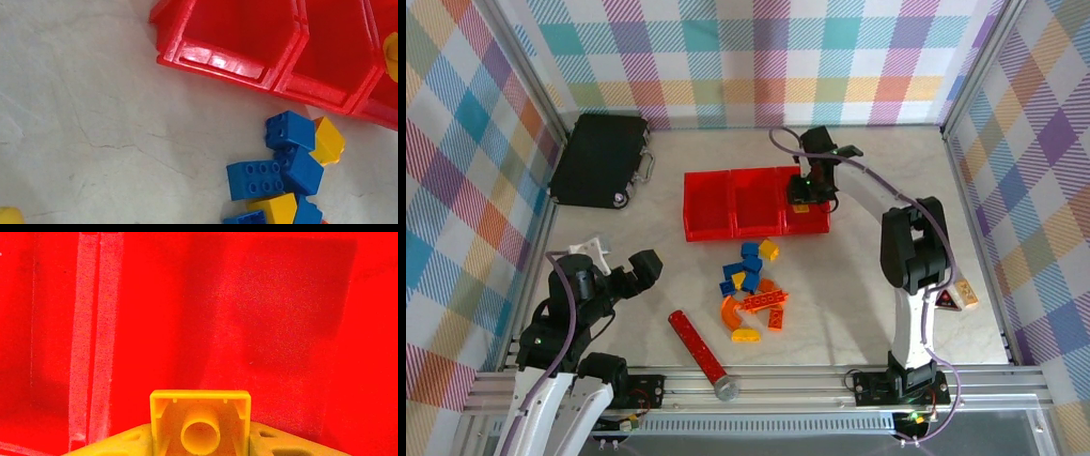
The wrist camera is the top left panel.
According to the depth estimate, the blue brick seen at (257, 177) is 33.9 centimetres from the camera.
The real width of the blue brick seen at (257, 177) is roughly 3.4 centimetres.
